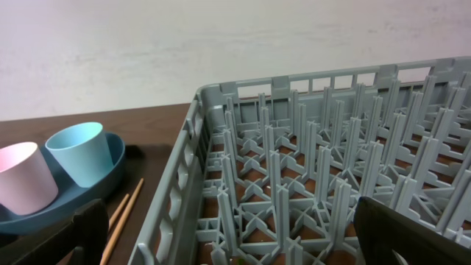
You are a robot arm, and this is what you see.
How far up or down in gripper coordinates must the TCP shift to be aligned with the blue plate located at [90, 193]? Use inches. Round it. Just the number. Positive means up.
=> -5
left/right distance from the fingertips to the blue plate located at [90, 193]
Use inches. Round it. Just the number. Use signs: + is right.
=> -7
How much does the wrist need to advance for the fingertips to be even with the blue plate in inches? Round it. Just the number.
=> 7
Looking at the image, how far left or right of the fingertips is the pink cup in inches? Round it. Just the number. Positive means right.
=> -11
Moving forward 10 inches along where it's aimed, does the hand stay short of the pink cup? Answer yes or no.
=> No
